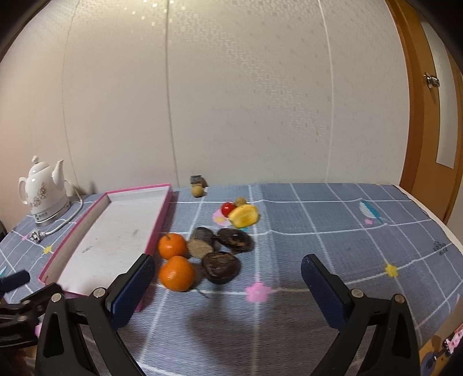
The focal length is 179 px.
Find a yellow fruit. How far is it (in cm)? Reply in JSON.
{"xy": [245, 216], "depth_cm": 29.1}
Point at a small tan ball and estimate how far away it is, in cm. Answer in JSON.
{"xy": [197, 190], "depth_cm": 38.9}
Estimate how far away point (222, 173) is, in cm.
43.8
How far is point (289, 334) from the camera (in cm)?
13.0
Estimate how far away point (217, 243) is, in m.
0.26
